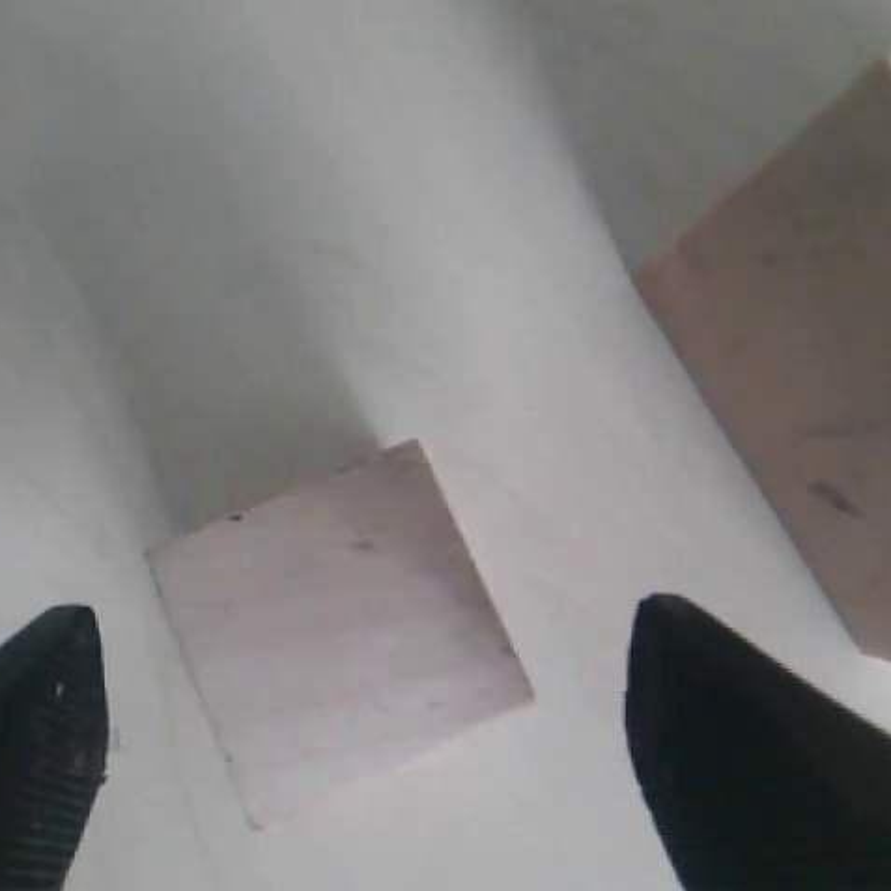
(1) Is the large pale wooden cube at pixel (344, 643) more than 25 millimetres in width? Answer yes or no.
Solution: yes
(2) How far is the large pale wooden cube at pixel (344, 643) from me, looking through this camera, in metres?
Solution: 0.123 metres from the camera.
